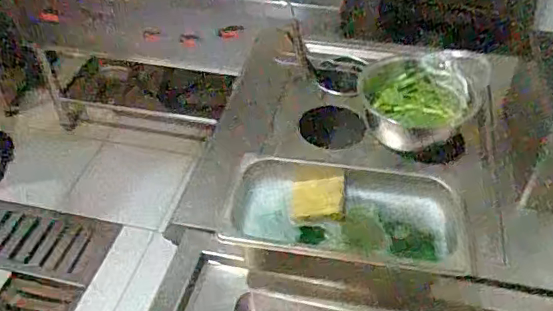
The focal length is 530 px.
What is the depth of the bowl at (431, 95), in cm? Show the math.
Opposite edges: (356, 85), (488, 84)
Physical span ≈ 24.5 cm
Span in pixels = √((488 − 356)² + (85 − 84)²) = 132 px
Distance = focal length × physical span ÷ span in pixels = 530 × 24.5 ÷ 132 = 98.4 cm
